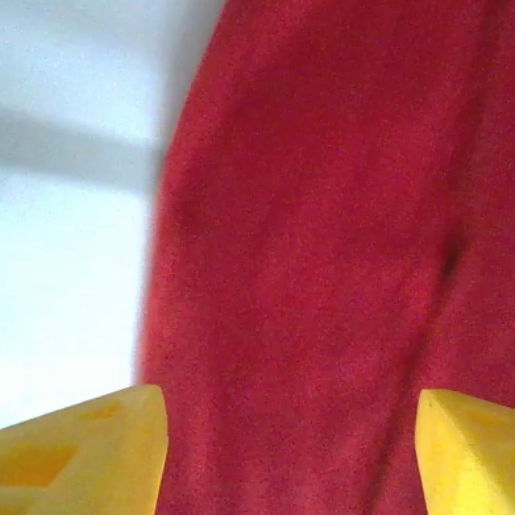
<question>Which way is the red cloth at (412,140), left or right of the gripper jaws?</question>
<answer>Right.</answer>
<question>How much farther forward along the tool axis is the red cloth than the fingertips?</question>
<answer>0.113 m.</answer>
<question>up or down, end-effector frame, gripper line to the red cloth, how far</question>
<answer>Up by 0.015 m.</answer>
